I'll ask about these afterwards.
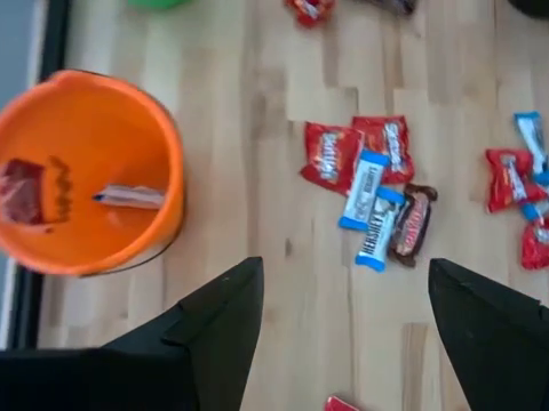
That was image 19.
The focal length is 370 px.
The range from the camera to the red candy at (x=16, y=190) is 353 mm.
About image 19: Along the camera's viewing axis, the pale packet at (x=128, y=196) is 425 mm out.
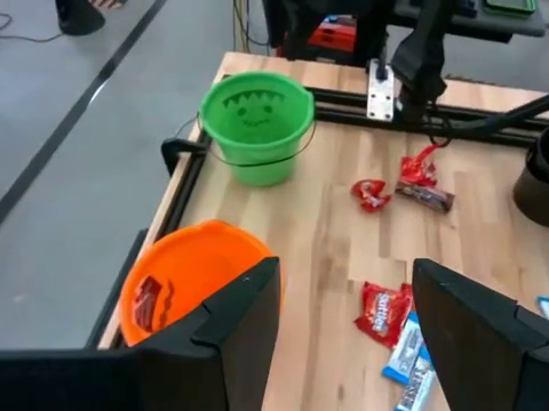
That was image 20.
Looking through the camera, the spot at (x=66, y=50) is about 2327 mm away.
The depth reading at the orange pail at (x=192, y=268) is 485 mm.
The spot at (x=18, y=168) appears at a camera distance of 1823 mm.
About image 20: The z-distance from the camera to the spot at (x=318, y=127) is 720 mm.
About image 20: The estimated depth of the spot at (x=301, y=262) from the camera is 562 mm.
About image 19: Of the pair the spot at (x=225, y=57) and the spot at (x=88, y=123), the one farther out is the spot at (x=225, y=57).
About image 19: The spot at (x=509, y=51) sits 447 mm from the camera.
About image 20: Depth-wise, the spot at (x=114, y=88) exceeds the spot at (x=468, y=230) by 1548 mm.
